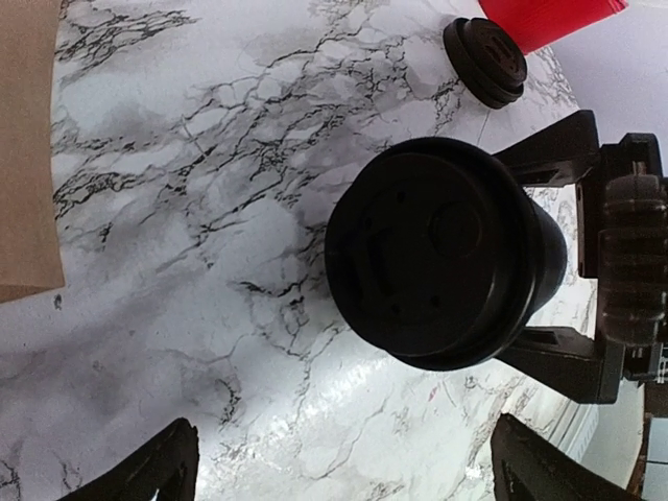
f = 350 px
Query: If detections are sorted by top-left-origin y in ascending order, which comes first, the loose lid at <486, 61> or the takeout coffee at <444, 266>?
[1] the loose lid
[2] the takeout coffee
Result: 1
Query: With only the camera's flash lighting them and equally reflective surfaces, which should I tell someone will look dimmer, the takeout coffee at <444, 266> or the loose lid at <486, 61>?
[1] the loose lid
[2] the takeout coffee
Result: 1
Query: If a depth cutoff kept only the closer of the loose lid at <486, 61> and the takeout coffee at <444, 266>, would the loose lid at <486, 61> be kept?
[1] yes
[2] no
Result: 2
